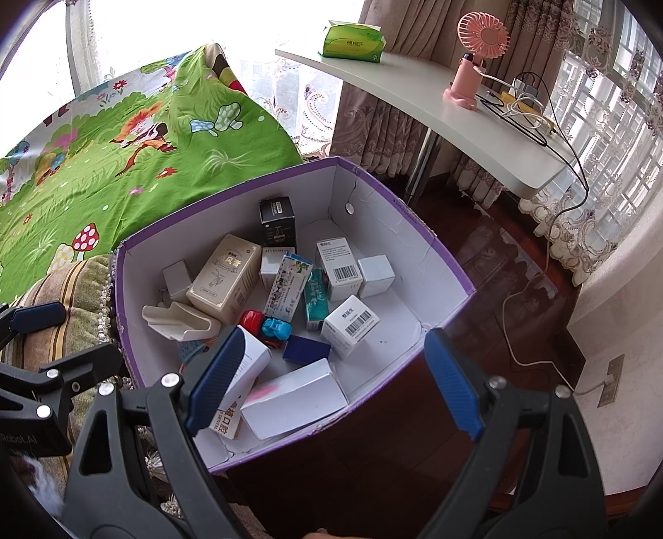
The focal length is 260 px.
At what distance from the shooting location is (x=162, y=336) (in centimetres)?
23.3

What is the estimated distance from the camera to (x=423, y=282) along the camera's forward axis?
0.291 metres

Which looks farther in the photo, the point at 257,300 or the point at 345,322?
the point at 257,300

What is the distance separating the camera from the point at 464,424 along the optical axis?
6.2 cm

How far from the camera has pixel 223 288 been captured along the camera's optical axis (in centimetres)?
26.0

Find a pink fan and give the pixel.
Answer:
(476, 54)

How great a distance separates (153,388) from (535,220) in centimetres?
160.3

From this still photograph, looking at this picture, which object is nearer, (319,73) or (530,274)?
(319,73)

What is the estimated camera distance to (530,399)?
55mm

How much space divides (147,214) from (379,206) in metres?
0.279

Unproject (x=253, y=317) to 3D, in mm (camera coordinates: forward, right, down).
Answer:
(265, -90, 65)

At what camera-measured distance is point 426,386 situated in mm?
816

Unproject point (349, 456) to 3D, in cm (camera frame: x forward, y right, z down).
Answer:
(65.4, 4.6, 65.4)

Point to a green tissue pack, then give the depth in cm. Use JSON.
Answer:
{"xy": [352, 40], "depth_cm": 39.4}

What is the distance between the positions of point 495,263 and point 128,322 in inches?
58.27

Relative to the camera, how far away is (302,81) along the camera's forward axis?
0.756 m

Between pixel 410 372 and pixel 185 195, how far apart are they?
89.4 centimetres

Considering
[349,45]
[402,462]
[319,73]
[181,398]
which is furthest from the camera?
[319,73]

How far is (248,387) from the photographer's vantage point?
0.746 feet

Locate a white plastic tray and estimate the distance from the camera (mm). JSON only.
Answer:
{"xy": [178, 321], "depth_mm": 248}
